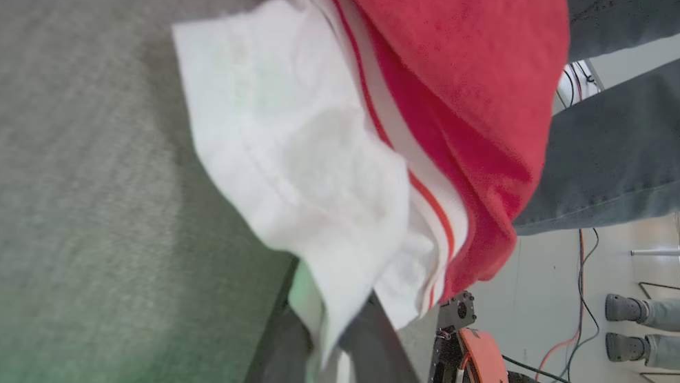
the depth at point [133, 48] in centimetres? Format: JSON
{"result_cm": 8.0}
between point [9, 13] and point [198, 13] which is further from camera
Format: JSON
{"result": "point [198, 13]"}
Are the camera and point [150, 179] separated by more than 3.8 cm? Format: JSON
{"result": true}
What's the range from the camera to point [147, 288] in centimetres? Format: JSON
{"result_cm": 7.6}
What's the z-distance of point [112, 213] from the camera in centimetres? Format: JSON
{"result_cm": 7.4}
